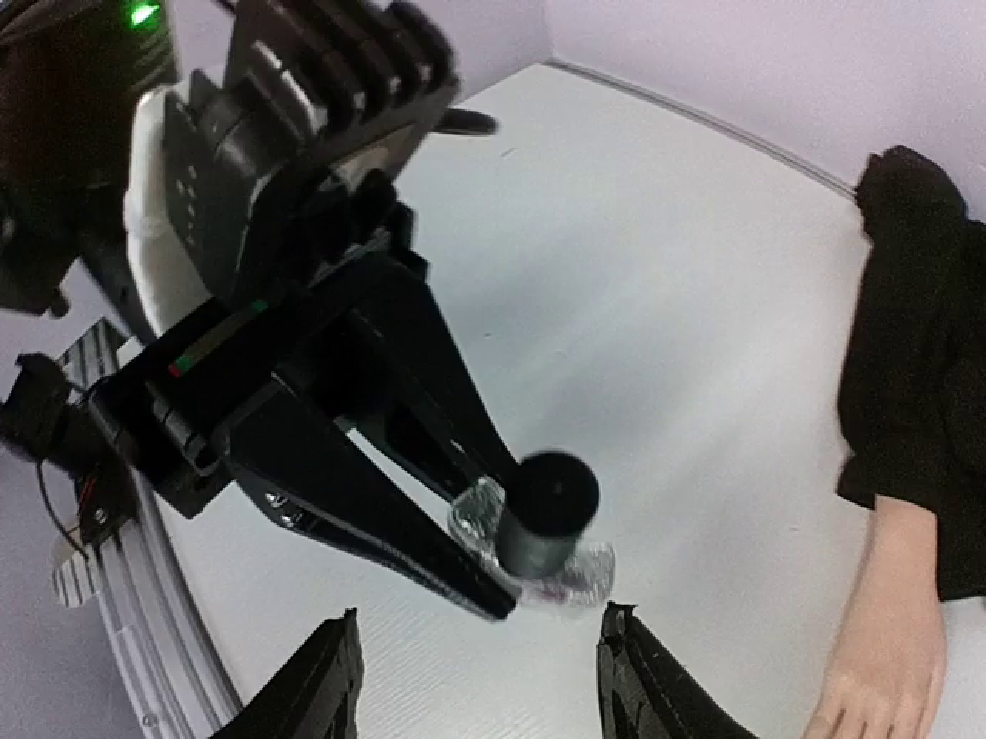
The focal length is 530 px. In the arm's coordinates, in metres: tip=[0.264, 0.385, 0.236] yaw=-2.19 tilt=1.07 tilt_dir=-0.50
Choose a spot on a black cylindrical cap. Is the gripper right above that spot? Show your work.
Black cylindrical cap: at (552, 491)
Where the gripper would land: (566, 669)
Gap right in the picture ≈ 0.015 m (measured parallel to the ground, though from here the point appears left of the landing spot)
Gap up in the picture ≈ 0.023 m
Picture right, in the arm's axes = (cos(yaw), sin(yaw)) = (cos(-2.19), sin(-2.19)) = (-0.580, -0.814)
Picture up, in the arm's axes = (-sin(yaw), cos(yaw)) = (0.814, -0.580)
Move = gap right × picture right + gap up × picture up = 0.015 × (-0.580, -0.814) + 0.023 × (0.814, -0.580) = (0.010, -0.026) m
Goal = tip + move = (0.264, 0.385) + (0.010, -0.026) = (0.274, 0.359) m
Length of the move = √(0.010² + (-0.026)²) = 0.028 m
Lined up (within 0.02 m)? 0.028 ≥ 0.02, so no
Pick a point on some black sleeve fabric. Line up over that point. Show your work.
Black sleeve fabric: at (912, 393)
Where the gripper would land: (566, 669)
Gap right in the picture ≈ 0.255 m
Gap up in the picture ≈ 0.133 m
Picture right, in the arm's axes = (cos(yaw), sin(yaw)) = (cos(-2.19), sin(-2.19)) = (-0.580, -0.814)
Picture up, in the arm's axes = (-sin(yaw), cos(yaw)) = (0.814, -0.580)
Move = gap right × picture right + gap up × picture up = 0.255 × (-0.580, -0.814) + 0.133 × (0.814, -0.580) = (-0.040, -0.285) m
Goal = tip + move = (0.264, 0.385) + (-0.040, -0.285) = (0.224, 0.100) m
Length of the move = √((-0.040)² + (-0.285)²) = 0.288 m
Lined up to begin with (within 0.02 m)? 0.288 ≥ 0.02, so no
